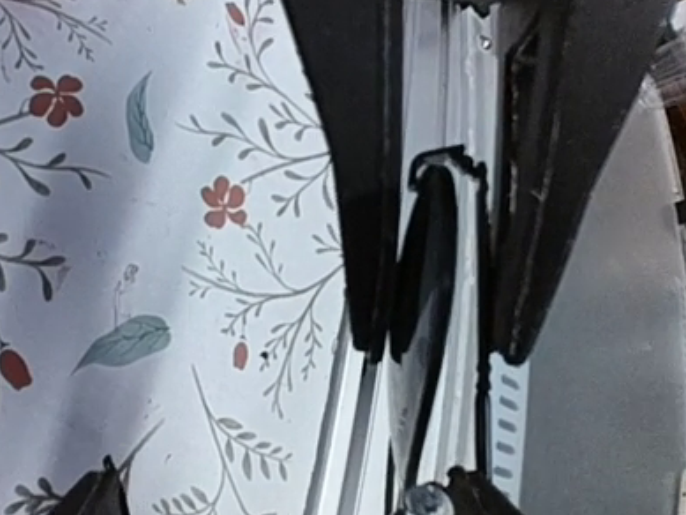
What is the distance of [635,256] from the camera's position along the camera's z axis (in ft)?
1.575

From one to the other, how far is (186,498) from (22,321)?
0.067m

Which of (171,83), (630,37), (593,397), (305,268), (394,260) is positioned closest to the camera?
(630,37)

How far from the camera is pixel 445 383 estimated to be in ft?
0.313

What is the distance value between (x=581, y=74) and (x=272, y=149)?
0.495 ft

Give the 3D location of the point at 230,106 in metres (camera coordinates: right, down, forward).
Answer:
(-0.039, -0.053, 0.202)

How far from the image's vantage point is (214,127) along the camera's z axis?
195 mm

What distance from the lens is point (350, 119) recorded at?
0.266 feet

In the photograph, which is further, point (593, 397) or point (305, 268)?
point (593, 397)

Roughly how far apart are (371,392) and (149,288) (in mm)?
94

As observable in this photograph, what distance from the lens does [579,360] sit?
34.8 centimetres

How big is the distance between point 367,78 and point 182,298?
0.113 m

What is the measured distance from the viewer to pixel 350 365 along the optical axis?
21.4 centimetres

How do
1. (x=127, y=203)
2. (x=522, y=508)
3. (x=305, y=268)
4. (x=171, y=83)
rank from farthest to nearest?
1. (x=522, y=508)
2. (x=305, y=268)
3. (x=171, y=83)
4. (x=127, y=203)

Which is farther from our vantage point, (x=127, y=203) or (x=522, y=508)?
(x=522, y=508)

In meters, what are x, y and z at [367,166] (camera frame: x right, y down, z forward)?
(0.004, -0.013, 0.084)

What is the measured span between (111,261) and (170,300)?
0.021m

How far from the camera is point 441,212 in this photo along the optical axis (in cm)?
8.9

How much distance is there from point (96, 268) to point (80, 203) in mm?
19

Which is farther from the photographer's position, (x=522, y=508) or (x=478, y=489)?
(x=522, y=508)

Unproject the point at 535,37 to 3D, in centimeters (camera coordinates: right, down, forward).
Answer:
(2.8, -3.0, 7.8)

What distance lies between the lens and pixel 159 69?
184 millimetres

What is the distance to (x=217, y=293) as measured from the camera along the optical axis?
0.595 feet
